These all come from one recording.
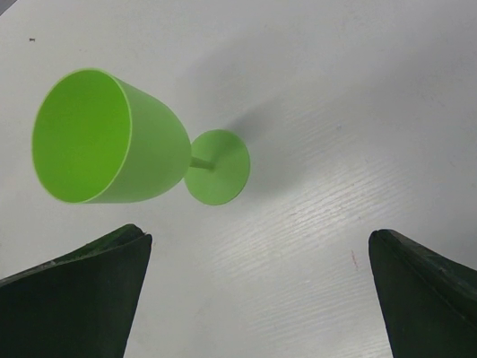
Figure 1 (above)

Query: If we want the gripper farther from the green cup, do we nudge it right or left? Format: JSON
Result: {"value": "right"}
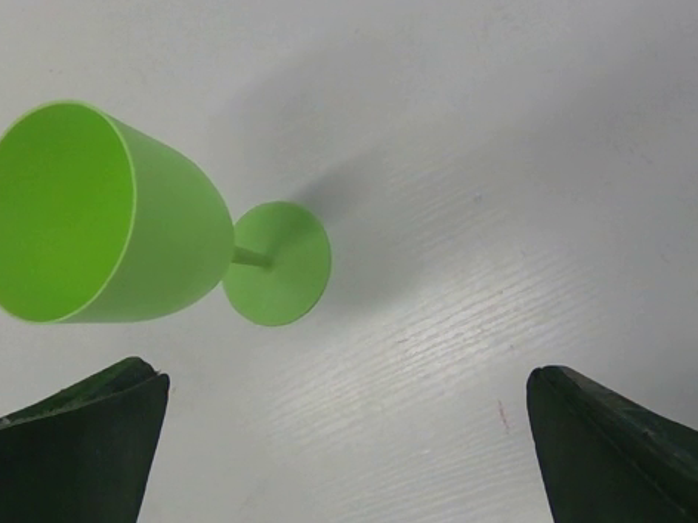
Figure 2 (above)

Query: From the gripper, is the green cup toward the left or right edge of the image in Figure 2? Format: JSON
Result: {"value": "left"}
